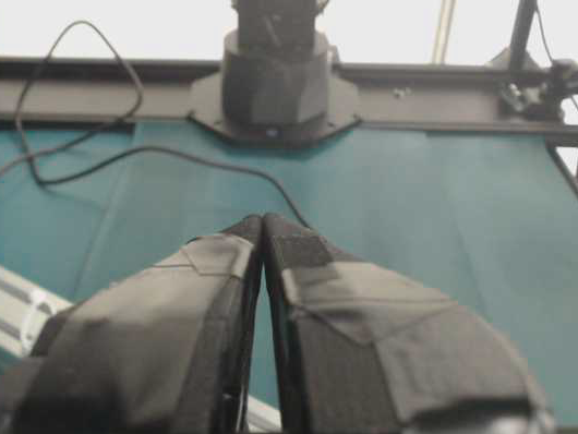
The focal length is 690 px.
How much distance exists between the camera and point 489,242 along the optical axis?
2.086 ft

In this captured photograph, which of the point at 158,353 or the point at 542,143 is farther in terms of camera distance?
the point at 542,143

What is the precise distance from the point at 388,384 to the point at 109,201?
2.010ft

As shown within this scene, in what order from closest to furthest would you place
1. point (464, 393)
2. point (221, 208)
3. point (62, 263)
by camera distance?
point (464, 393)
point (62, 263)
point (221, 208)

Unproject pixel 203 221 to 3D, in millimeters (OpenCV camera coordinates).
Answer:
(-80, 5, 646)

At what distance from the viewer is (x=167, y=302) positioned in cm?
9.9

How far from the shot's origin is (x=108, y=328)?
9.0cm

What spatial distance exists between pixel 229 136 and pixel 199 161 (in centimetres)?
4.8

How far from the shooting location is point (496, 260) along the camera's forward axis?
615 millimetres

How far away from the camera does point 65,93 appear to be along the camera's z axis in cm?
85.6

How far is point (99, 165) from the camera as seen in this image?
722 millimetres

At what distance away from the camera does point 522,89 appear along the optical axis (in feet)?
2.924

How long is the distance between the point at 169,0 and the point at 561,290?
1.019 m

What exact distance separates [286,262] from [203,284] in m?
0.019

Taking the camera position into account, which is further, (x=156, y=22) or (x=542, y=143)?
(x=156, y=22)

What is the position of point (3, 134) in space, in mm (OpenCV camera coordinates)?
(-321, -93, 771)

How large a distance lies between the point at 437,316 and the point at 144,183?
624 mm

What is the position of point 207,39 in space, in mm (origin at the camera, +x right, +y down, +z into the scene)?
(-165, -361, 1400)

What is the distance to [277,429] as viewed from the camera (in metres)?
0.421

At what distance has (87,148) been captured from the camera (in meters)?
0.750

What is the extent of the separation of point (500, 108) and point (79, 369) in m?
0.839

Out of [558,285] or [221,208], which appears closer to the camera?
[558,285]

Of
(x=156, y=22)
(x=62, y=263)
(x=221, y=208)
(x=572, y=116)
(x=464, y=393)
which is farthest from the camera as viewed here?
(x=156, y=22)
